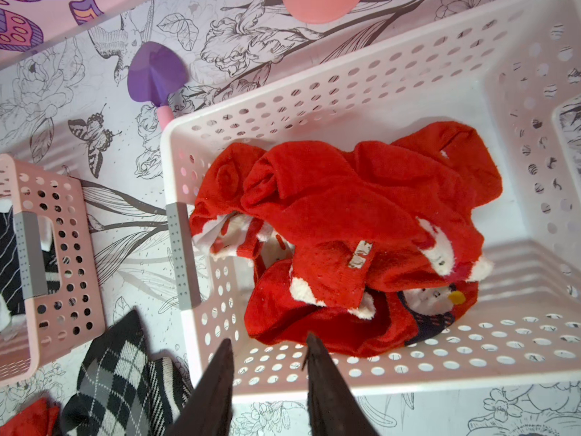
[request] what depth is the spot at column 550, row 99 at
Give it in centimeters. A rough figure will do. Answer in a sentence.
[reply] From the lens, the spot at column 550, row 99 is about 18 centimeters away.
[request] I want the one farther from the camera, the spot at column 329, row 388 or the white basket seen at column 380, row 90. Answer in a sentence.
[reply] Of the spot at column 329, row 388 and the white basket seen at column 380, row 90, the one farther from the camera is the white basket seen at column 380, row 90.
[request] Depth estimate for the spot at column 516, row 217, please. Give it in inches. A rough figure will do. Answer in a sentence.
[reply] Relative to the camera, the spot at column 516, row 217 sits at a depth of 9 inches.
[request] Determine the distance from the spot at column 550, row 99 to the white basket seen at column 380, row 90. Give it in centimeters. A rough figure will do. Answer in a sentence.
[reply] From the spot at column 550, row 99 to the white basket seen at column 380, row 90 it is 11 centimeters.
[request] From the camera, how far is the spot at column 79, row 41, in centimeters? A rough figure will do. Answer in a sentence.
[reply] The z-distance from the camera to the spot at column 79, row 41 is 32 centimeters.
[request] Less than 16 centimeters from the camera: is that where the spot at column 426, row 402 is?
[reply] no
